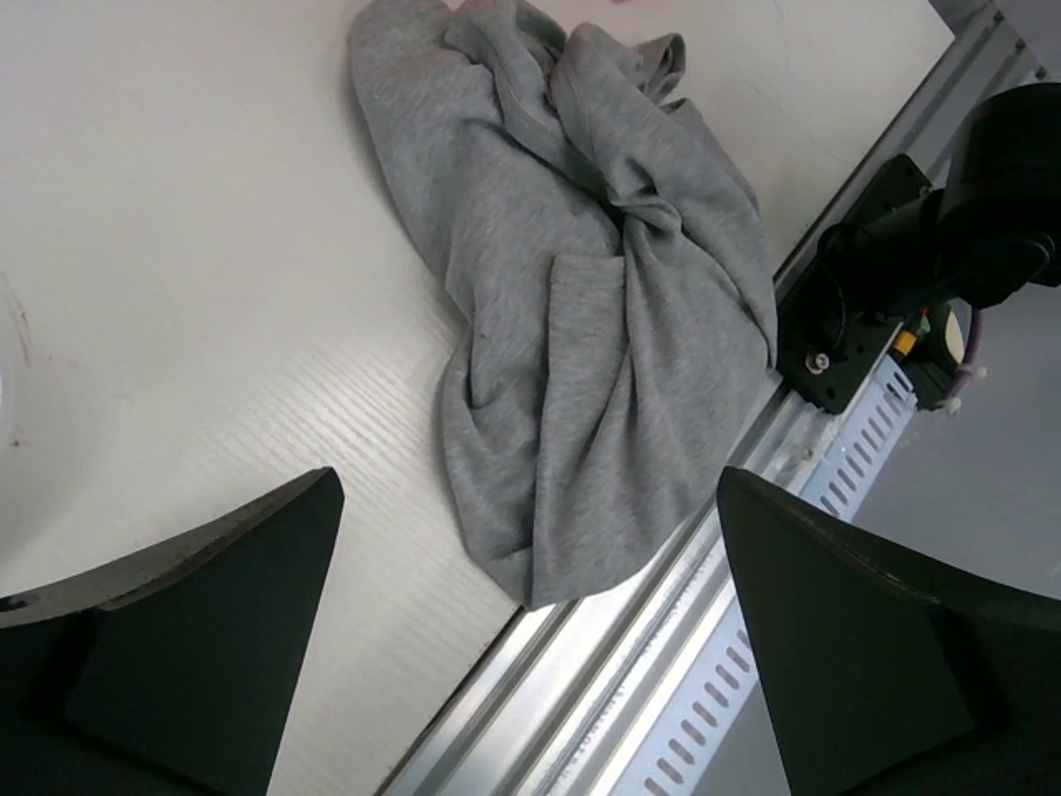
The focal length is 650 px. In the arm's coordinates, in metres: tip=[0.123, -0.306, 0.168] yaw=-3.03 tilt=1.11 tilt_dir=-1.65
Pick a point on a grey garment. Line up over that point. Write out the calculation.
Grey garment: pixel (581, 211)
Where the gripper would land: (412, 508)
Error right in the image ~ 0.074 m
Error up in the image ~ 0.145 m
Image right, in the arm's axes = (cos(yaw), sin(yaw)) = (cos(-3.03), sin(-3.03)) = (-0.994, -0.111)
Image up, in the arm's axes = (-sin(yaw), cos(yaw)) = (0.111, -0.994)
Move = error right * image right + error up * image up = 0.074 * (-0.994, -0.111) + 0.145 * (0.111, -0.994) = (-0.057, -0.152) m
Goal = tip + move = (0.123, -0.306) + (-0.057, -0.152) = (0.066, -0.458) m
Distance to move = sqrt((-0.057)**2 + (-0.152)**2) = 0.162 m
Lined up before moving (within 0.02 m)? 0.162 >= 0.02, so no
